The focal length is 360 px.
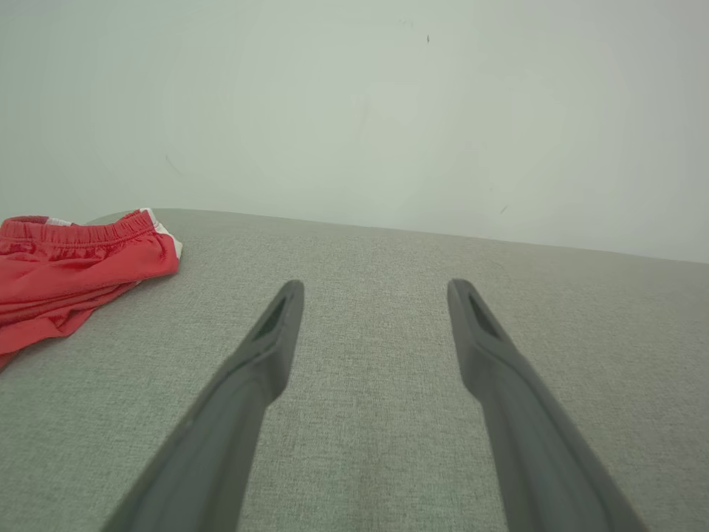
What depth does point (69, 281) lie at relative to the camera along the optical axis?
0.857ft

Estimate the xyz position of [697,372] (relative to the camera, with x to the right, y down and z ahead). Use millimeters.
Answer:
(283, 87, 265)

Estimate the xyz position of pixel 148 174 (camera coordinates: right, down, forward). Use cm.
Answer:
(-35.5, -15.9, 62.7)

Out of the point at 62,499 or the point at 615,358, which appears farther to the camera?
the point at 615,358

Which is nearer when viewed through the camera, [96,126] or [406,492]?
[406,492]

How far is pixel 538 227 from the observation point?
645 millimetres

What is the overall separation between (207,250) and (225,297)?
0.310ft

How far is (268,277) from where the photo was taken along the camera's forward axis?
0.34m

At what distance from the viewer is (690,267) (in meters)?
0.48

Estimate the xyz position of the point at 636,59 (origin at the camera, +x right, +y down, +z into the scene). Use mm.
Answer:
(442, -326, 529)

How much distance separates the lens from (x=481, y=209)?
0.63 m

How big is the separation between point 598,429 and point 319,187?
0.53 meters

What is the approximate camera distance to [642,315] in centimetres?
32.9

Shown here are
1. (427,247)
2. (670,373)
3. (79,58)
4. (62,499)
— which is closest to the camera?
(62,499)

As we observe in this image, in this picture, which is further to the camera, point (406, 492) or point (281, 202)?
point (281, 202)

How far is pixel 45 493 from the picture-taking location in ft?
0.56

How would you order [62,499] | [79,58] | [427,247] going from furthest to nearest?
[79,58] → [427,247] → [62,499]

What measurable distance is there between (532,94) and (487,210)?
0.640ft

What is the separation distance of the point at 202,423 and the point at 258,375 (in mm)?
16

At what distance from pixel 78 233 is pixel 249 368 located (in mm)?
292

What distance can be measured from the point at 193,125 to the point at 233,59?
0.400ft

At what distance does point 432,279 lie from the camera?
0.35 metres

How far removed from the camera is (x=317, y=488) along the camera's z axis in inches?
7.07
